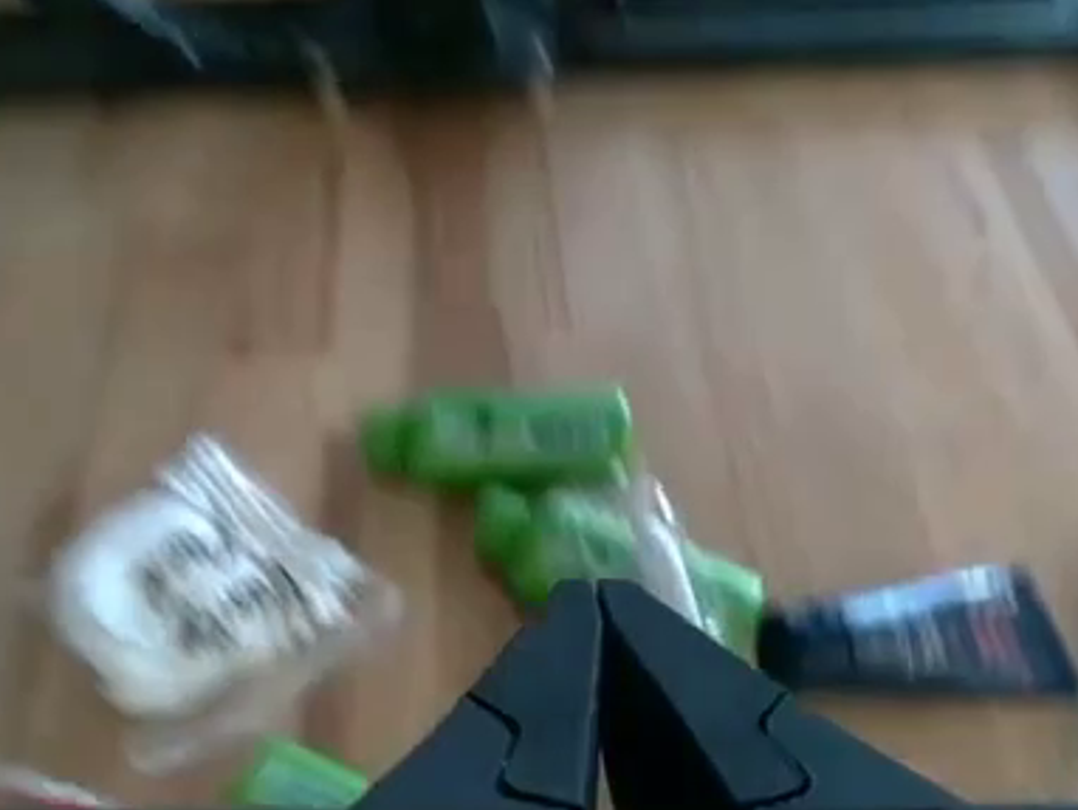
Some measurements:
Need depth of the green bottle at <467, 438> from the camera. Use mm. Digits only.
320
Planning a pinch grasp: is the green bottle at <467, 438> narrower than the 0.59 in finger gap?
No
